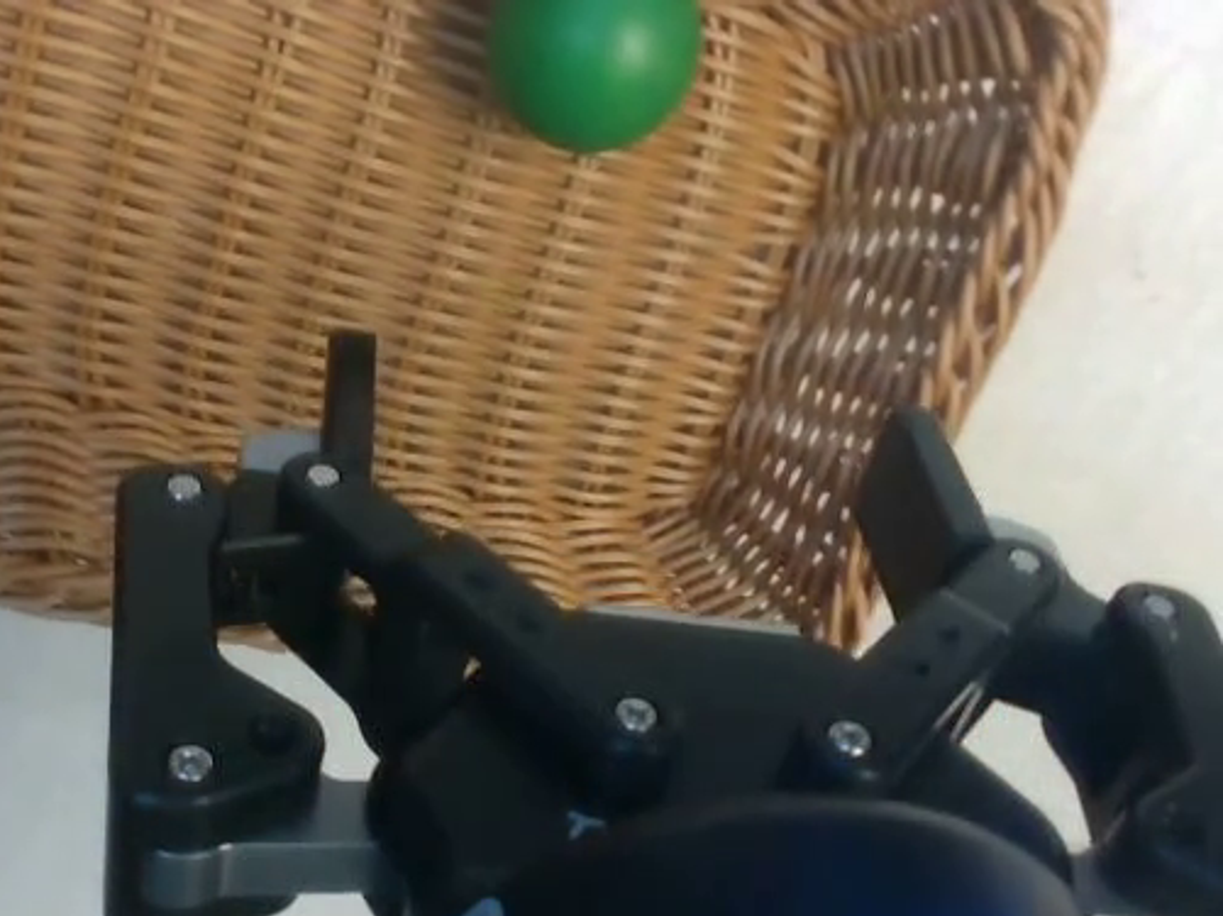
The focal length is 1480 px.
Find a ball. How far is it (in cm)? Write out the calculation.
Position in the image: (594, 67)
Edge pixels: (491, 76), (694, 76)
Apparent size = 694 − 491 = 203 px
True size ≈ 4.2 cm
Depth = focal length × true size / apparent size = 1480 × 4.2 / 203 = 30.6 cm
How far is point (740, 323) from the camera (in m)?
0.374
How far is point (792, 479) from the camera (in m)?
0.371
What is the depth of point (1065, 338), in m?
0.408
